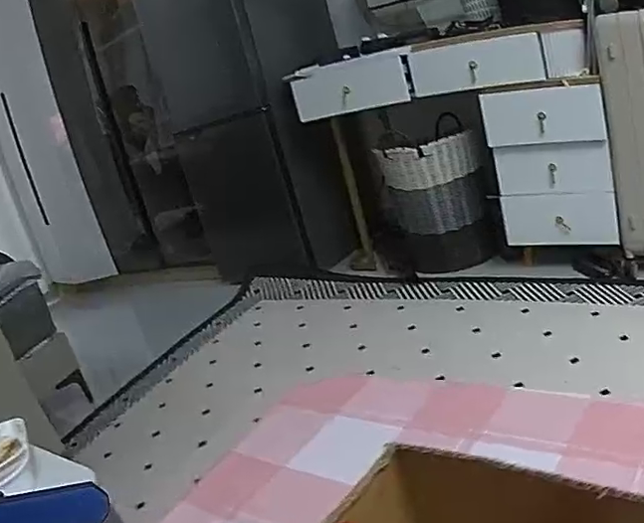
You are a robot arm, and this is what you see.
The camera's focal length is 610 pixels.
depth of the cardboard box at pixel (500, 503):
1.0 feet
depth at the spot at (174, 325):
8.1 feet
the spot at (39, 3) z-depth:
8.7 feet
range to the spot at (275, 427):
1.9 feet
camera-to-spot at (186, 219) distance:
9.0 feet
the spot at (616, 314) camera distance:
5.2 feet
